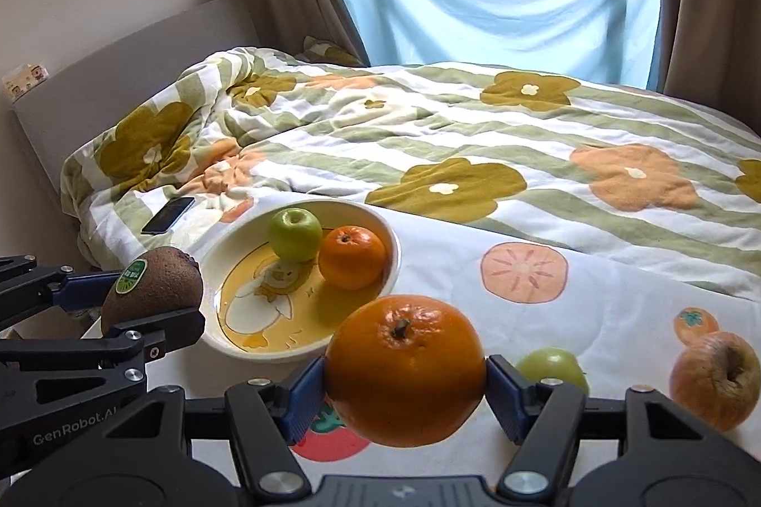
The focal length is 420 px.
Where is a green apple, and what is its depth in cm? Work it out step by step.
Location: (295, 231)
Edge pixels: (295, 207), (295, 262)
Apparent size = 262 - 207 = 55 px
True size ≈ 5.2 cm
Depth = focal length * true size / apparent size = 420 * 5.2 / 55 = 39.7 cm
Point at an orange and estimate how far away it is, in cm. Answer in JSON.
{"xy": [403, 362], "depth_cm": 11.8}
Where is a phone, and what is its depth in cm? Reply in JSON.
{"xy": [174, 208], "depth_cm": 88.9}
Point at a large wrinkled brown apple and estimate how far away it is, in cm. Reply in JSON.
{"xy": [717, 374], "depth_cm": 20.3}
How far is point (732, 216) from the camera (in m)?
0.64
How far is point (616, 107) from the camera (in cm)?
96.8
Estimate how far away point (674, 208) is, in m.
0.69
